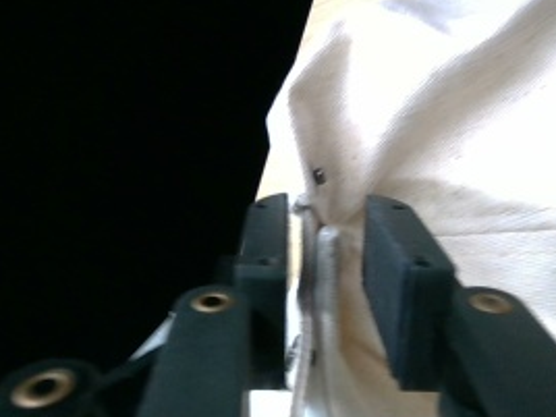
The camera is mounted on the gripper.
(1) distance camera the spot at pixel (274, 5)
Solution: 1.323 m
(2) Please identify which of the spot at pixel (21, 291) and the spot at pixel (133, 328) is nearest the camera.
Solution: the spot at pixel (21, 291)
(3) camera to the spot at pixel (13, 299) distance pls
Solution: 1.077 m
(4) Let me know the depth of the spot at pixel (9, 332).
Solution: 1.086 m
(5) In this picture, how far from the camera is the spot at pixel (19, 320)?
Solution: 1.094 m
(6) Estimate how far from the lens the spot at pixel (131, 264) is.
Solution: 1.220 m
